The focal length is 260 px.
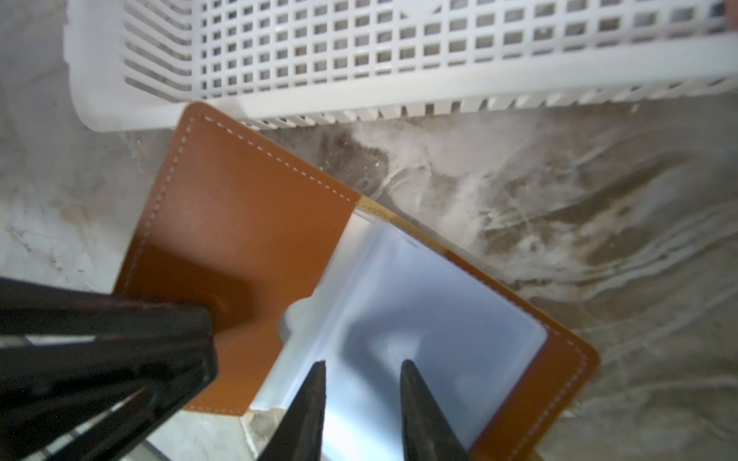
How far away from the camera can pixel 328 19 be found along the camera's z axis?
113mm

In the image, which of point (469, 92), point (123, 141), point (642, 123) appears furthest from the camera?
point (123, 141)

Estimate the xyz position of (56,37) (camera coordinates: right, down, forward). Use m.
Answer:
(-0.199, -0.117, 0.168)

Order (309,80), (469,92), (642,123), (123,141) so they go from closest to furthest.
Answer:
1. (469,92)
2. (642,123)
3. (309,80)
4. (123,141)

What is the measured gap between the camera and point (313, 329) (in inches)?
4.31

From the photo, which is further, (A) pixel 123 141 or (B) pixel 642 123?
(A) pixel 123 141

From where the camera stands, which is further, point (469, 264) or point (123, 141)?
point (123, 141)

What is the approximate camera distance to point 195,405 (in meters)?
0.098

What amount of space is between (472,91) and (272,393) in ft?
0.422

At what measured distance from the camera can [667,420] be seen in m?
0.087

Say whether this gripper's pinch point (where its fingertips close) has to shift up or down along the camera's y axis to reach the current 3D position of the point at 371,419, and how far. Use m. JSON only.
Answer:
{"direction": "down", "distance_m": 0.024}

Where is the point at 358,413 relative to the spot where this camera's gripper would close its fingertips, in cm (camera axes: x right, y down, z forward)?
(-0.1, 2.3, 1.5)

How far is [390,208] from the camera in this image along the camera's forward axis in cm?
11.1

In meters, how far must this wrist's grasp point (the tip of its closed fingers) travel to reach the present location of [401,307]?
0.028

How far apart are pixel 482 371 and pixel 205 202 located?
10.8cm

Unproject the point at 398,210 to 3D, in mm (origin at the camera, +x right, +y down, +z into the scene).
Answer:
(15, -7, 111)

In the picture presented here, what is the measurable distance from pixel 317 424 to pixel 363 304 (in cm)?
4.2

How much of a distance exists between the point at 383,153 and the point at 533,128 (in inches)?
2.24

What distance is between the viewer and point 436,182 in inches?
4.17

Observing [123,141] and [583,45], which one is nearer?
[583,45]

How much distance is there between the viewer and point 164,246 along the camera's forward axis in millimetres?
80

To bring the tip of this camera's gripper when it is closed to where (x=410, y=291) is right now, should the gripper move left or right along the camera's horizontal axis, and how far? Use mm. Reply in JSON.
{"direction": "right", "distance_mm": 20}

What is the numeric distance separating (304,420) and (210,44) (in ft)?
0.530

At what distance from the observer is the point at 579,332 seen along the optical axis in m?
0.094

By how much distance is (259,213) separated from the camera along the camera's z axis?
86 millimetres

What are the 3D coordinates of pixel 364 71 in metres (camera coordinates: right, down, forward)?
(0.000, -0.062, 0.110)
